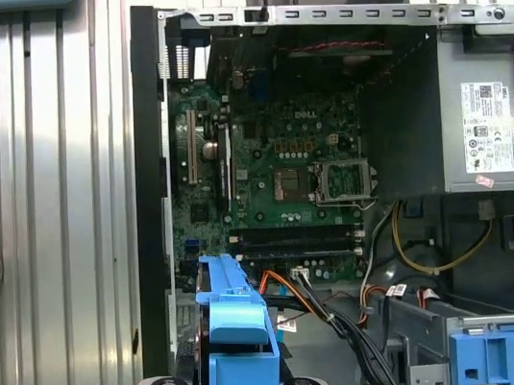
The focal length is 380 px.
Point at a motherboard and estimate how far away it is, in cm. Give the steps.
Pixel: (271, 176)
Edge pixels: (268, 101), (274, 269)
Size in pixels = √((274 − 268)² + (269 − 101)²) = 168 px
Actual size ≈ 20.0 cm
Distance = focal length × actual size ÷ size in pixels = 380 × 20.0 ÷ 168 = 45.2 cm
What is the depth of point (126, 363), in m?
0.460
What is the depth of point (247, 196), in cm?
45.4
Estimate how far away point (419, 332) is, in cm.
35.1
